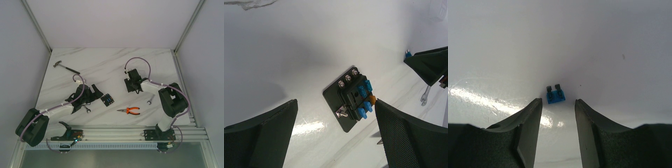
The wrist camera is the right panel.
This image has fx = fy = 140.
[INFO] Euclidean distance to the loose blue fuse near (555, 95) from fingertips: 0.008 metres.
